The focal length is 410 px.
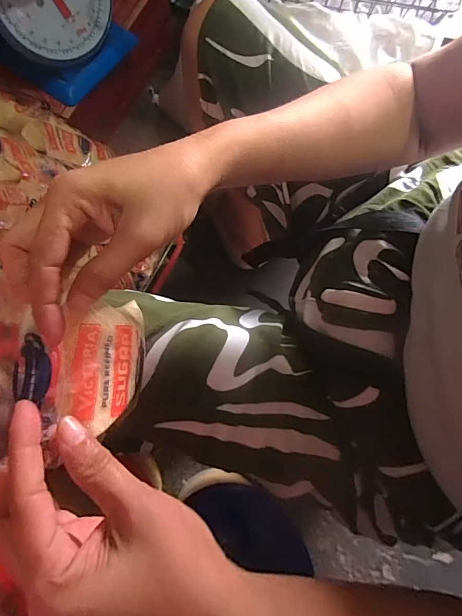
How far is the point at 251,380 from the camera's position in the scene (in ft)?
1.167

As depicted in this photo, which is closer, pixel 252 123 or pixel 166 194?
pixel 166 194

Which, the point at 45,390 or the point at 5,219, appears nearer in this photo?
the point at 45,390

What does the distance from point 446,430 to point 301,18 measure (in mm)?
512

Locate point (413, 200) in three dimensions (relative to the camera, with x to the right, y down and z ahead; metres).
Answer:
(0.156, -0.099, 0.372)

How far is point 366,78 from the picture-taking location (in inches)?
11.28

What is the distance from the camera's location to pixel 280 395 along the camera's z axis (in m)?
0.361

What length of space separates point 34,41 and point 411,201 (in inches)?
23.65

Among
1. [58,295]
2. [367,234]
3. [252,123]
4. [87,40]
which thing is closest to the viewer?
[58,295]

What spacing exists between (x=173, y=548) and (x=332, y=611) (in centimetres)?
9.7

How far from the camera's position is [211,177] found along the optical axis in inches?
8.62

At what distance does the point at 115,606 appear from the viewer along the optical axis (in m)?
0.179

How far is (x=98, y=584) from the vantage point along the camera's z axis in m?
0.179

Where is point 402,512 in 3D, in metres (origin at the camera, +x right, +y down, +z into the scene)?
(0.132, 0.156, 0.388)

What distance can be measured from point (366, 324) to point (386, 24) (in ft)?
1.435

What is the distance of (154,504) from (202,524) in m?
0.026

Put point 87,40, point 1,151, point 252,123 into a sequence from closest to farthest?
1. point 252,123
2. point 1,151
3. point 87,40

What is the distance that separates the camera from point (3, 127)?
0.562 meters

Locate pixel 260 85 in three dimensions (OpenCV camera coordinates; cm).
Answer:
(3.0, -23.3, 39.8)

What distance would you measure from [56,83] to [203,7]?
1.271ft

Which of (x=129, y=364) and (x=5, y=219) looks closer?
(x=129, y=364)

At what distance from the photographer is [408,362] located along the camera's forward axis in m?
0.324

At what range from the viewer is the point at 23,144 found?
0.554m
